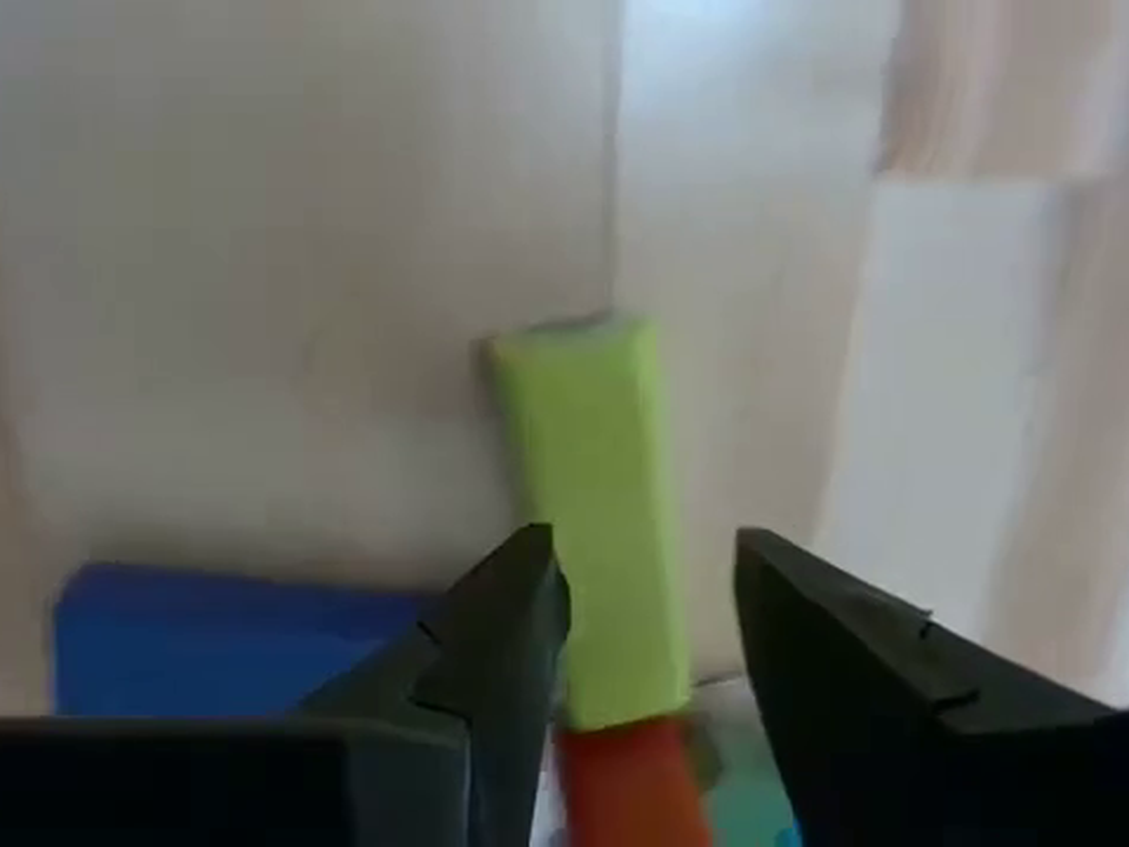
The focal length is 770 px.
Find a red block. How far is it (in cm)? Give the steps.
Location: (631, 801)
Edge pixels: (566, 799), (694, 780)
Size in pixels = sqrt((694 - 566)**2 + (799 - 780)**2) = 129 px
True size ~ 2.4 cm
Distance = focal length * true size / size in pixels = 770 * 2.4 / 129 = 14.3 cm
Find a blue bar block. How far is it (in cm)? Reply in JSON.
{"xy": [182, 643], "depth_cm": 12.4}
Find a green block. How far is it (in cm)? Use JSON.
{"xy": [579, 375], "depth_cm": 11.8}
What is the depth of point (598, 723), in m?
0.14
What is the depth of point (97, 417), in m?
0.12
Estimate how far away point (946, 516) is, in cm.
15.8
